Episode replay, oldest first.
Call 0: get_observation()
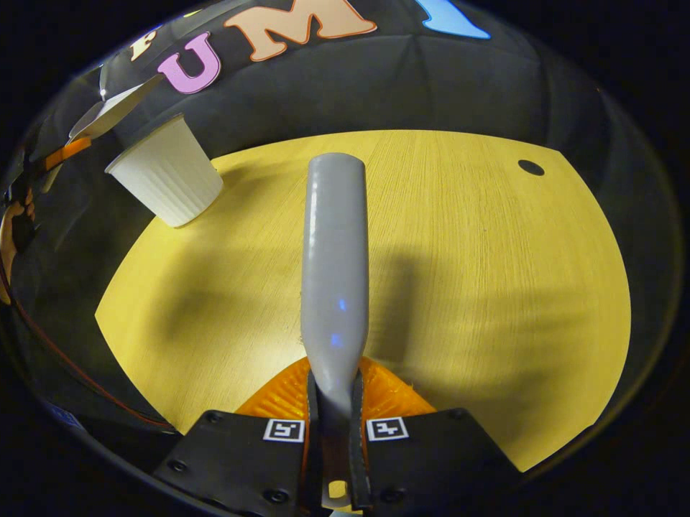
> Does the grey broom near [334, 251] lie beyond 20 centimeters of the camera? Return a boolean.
false
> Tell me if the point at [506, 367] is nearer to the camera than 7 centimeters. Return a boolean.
false
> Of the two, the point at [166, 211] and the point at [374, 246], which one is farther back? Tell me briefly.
The point at [166, 211].
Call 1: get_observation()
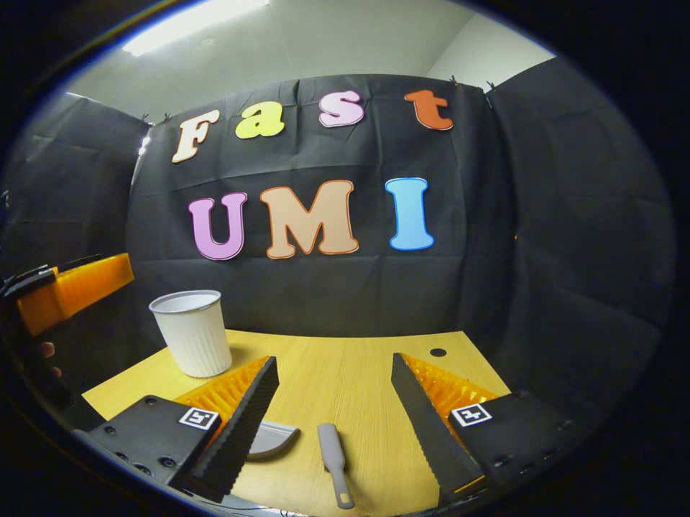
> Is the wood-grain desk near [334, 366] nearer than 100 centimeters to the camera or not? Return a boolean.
true
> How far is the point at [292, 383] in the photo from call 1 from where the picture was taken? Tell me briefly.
38.9 centimeters, roughly.
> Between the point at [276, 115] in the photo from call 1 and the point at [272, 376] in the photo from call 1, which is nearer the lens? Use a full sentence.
The point at [272, 376] in the photo from call 1 is the nearer one.
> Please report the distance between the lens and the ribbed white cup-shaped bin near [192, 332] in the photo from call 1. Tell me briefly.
36.2 centimeters or so.
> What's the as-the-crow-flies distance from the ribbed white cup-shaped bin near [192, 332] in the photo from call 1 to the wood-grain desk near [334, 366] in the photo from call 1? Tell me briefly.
About 30.7 centimeters.
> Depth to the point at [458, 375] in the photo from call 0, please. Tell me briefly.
13.2 centimeters from the camera.
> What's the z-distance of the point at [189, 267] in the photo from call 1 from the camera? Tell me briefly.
It's 63.4 centimeters away.
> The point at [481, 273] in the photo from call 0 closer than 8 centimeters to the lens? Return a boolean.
false
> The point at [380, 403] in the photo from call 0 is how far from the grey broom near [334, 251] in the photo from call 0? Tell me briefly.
It's about 8.1 centimeters.
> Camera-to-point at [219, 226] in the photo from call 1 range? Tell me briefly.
About 62.6 centimeters from the camera.
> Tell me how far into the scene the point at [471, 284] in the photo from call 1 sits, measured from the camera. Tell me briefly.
About 59.7 centimeters.
